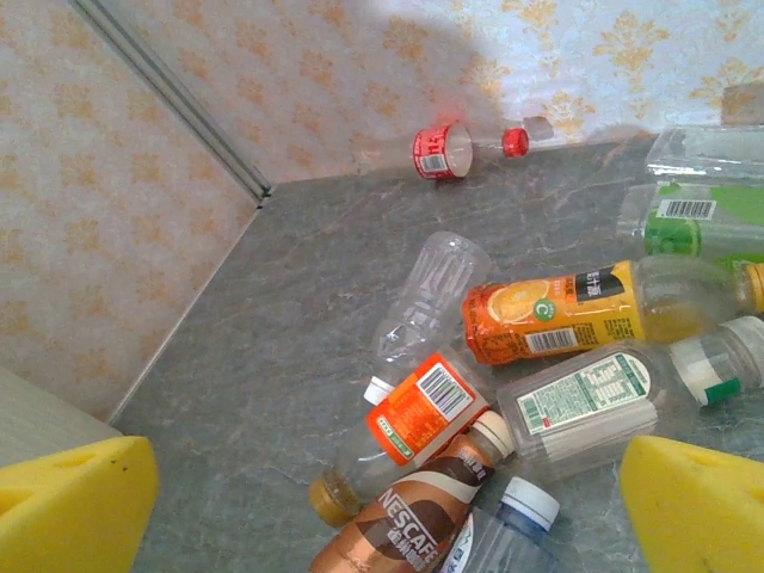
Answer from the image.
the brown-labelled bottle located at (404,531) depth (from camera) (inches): 11.4
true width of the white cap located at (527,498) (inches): 0.7
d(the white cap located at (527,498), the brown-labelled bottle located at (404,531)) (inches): 3.1
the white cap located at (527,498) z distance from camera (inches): 11.0
